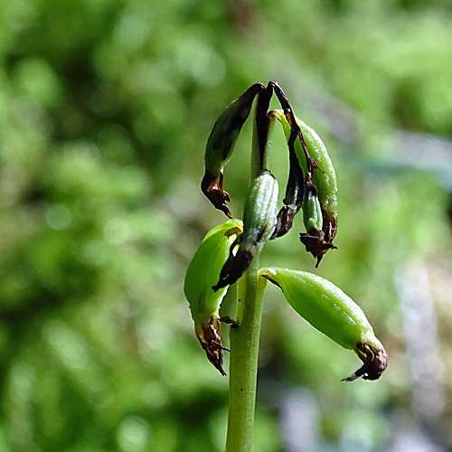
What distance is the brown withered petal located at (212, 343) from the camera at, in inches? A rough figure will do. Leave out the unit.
3
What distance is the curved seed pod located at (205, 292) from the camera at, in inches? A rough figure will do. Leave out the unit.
3
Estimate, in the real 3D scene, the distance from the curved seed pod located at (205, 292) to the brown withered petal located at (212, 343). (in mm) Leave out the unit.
4
